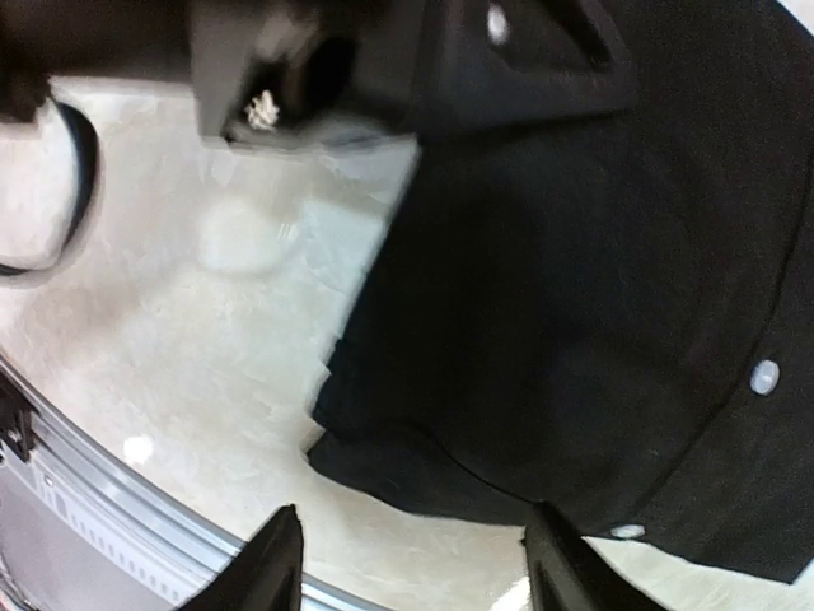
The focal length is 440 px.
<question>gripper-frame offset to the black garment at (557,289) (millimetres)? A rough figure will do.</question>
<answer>right by 48 millimetres, up by 34 millimetres, forward by 64 millimetres</answer>
